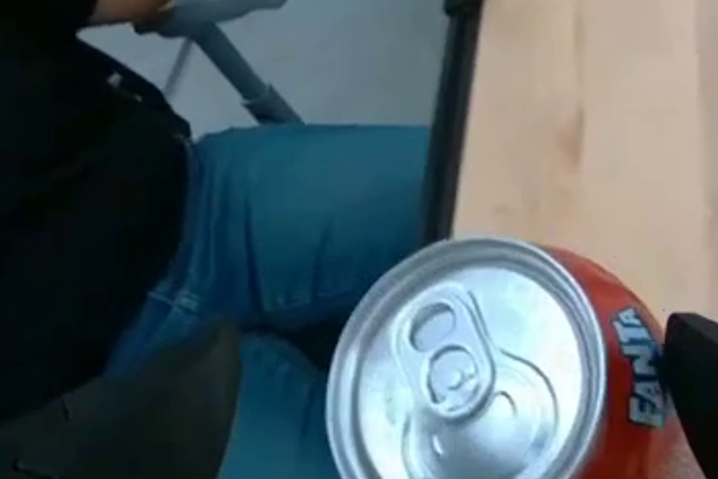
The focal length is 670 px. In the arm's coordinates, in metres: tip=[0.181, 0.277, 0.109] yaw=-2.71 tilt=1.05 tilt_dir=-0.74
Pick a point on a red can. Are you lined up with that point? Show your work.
Red can: at (514, 463)
Spot straight below the gripper: (477, 346)
Offset right in the image: about 0.004 m
Offset up in the image: about -0.020 m
Image right, in the arm's axes = (cos(yaw), sin(yaw)) = (cos(-2.71), sin(-2.71)) = (-0.908, -0.418)
Image up, in the arm's axes = (-sin(yaw), cos(yaw)) = (0.418, -0.908)
Move = offset right * image right + offset up * image up = 0.004 * (-0.908, -0.418) + (-0.020) * (0.418, -0.908) = (-0.012, 0.016) m
New position = tip + move = (0.181, 0.277) + (-0.012, 0.016) = (0.169, 0.293) m
Distance to move = sqrt((-0.012)^2 + 0.016^2) = 0.02000 m
Lined up (within 0.02 m)? 0.02000 >= 0.02, so no
